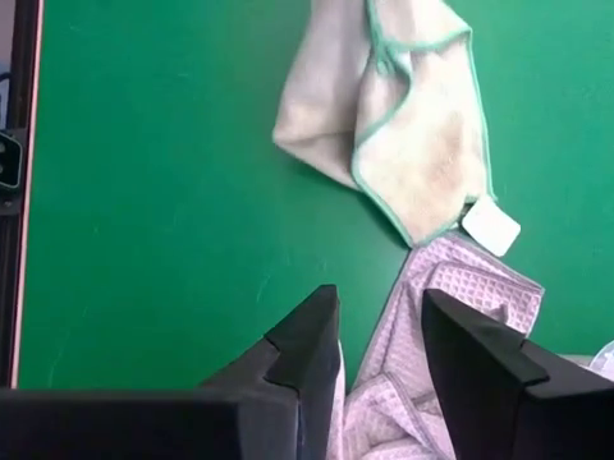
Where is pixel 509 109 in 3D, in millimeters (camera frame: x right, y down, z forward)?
(187, -112, 368)

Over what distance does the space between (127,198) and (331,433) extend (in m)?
0.253

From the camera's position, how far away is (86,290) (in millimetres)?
349

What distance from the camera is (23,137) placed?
38.7 centimetres

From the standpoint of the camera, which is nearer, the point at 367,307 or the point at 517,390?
the point at 517,390

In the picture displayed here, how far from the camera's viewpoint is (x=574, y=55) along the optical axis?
377mm

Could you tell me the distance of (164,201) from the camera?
36.3 centimetres

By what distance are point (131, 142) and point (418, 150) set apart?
0.833 feet

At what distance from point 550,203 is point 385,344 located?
0.190 meters

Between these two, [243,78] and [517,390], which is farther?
[243,78]

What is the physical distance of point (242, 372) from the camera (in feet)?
0.206

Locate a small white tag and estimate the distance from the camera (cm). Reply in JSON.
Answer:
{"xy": [491, 229], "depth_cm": 34.0}

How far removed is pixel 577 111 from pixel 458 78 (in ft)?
0.386

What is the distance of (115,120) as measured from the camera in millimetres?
385

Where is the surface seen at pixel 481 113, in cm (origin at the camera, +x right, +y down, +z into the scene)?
(16.0, -10.7, 36.7)

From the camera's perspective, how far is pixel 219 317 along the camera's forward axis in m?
0.336

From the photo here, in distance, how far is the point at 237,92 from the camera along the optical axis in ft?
1.260

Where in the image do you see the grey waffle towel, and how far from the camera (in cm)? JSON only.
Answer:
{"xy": [407, 336], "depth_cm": 32.3}
